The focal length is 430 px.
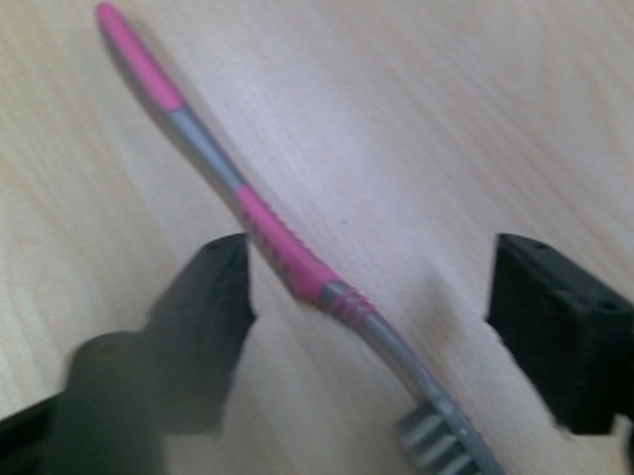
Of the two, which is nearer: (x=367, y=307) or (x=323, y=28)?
(x=367, y=307)

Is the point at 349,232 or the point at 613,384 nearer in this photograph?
the point at 613,384

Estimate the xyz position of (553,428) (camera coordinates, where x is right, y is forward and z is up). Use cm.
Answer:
(6.8, 11.9, -5.5)

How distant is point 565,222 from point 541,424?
0.062 metres

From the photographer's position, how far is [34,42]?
0.480 ft

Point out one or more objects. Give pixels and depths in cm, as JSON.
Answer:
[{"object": "toothbrush", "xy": [292, 246], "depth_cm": 12.3}]

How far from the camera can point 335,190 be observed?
0.135 m

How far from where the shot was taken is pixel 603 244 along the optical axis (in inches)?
5.20

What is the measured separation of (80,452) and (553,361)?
0.237 ft

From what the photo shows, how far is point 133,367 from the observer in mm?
61

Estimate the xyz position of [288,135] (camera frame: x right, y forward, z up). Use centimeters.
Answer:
(-0.9, 13.9, 3.3)

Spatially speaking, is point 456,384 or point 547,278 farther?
point 456,384

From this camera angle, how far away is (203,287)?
0.250ft

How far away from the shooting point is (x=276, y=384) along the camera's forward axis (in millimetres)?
122

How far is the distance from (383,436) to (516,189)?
0.283 ft

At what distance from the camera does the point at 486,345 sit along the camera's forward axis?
12.5 cm

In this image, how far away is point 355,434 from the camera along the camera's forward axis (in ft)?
0.390

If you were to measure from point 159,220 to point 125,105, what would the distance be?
0.135ft
